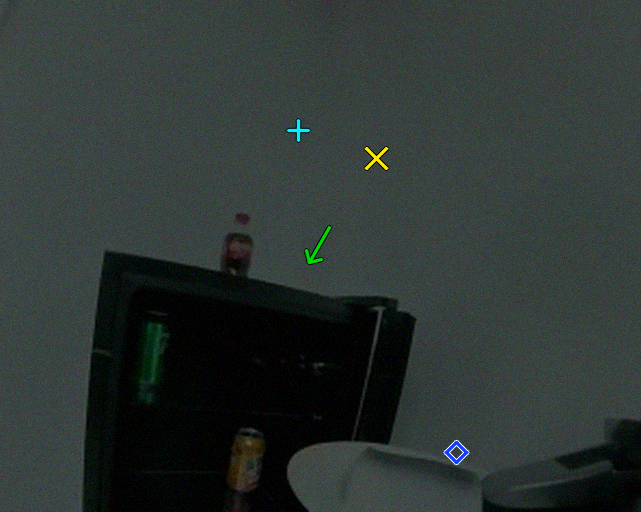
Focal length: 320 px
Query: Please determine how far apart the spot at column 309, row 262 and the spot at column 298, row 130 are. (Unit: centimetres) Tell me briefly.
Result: Roughly 34.8 centimetres.
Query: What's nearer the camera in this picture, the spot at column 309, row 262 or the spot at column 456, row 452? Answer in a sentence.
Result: That would be the spot at column 456, row 452.
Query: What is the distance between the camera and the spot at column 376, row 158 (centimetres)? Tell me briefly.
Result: Approximately 98.4 centimetres.
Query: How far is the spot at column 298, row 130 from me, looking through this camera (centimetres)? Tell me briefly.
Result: Depth: 90.2 centimetres.
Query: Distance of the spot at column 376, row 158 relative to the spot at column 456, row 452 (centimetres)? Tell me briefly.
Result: roughly 77.6 centimetres
